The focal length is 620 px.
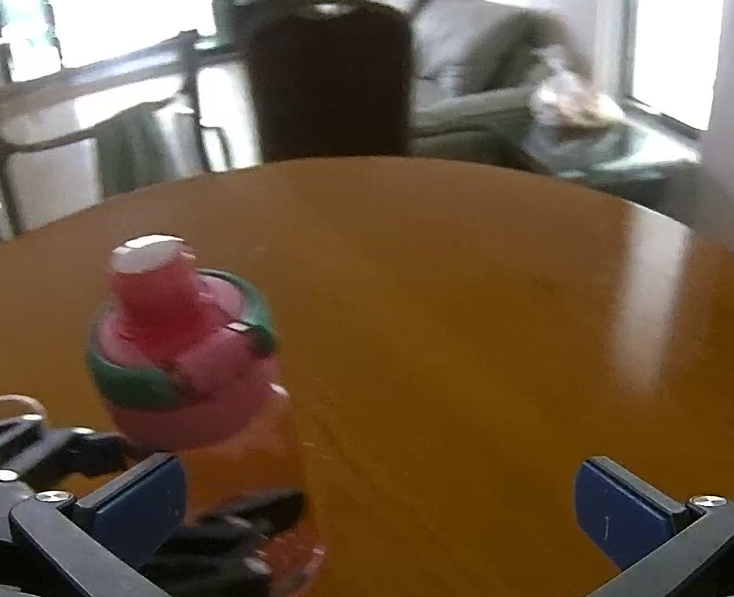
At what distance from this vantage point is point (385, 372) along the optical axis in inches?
17.46

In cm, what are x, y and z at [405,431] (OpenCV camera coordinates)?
(2.5, 8.5, 39.3)

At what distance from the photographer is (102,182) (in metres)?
1.06

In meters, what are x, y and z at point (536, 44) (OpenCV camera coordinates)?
(0.611, -0.932, 2.070)

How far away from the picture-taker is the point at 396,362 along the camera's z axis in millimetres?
453

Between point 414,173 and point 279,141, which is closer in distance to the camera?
point 414,173

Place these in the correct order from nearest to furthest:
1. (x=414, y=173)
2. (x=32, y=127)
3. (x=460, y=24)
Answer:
(x=414, y=173) → (x=32, y=127) → (x=460, y=24)

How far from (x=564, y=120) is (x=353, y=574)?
1.65 m

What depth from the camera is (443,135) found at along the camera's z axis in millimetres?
1850

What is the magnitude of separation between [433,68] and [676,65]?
3.473 feet

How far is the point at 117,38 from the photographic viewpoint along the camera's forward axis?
4.39 metres

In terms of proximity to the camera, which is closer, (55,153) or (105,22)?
(55,153)

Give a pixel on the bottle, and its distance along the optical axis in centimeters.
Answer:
[218,395], 19.4 centimeters

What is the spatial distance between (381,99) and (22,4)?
13.556 feet

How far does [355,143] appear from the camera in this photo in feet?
4.57

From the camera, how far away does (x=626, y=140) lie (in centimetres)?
169.7

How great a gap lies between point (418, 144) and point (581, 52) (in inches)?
26.18

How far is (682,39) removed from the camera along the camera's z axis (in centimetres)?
148.4
